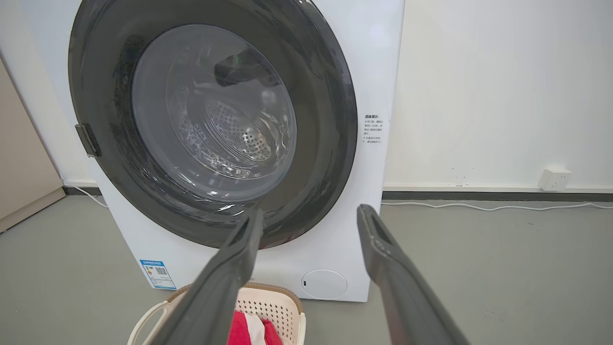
Prompt: Could you estimate how far the point at (56, 224) is from the camera (inches)?
Response: 38.2 inches.

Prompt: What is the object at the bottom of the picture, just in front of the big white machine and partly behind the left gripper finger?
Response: It is a light-coloured basket with small holes in its side and some cloth inside.

Prompt: How much distance separates the camera from the point at (503, 96) (inches)?
Response: 29.5 inches.

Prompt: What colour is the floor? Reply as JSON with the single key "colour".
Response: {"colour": "grey"}

Prompt: Estimate depth: the point at (438, 195). Report lengths in inches.
Response: 37.1 inches.

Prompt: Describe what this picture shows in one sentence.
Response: A two-fingered gripper points toward a white front-loading washing machine with a dark round door, with a basket of cloth on the floor in front of it.

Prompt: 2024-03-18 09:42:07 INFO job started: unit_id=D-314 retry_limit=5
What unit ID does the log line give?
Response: D-314

Prompt: Estimate the camera's range to the point at (223, 57). Report lengths in inches.
Response: 14.5 inches.

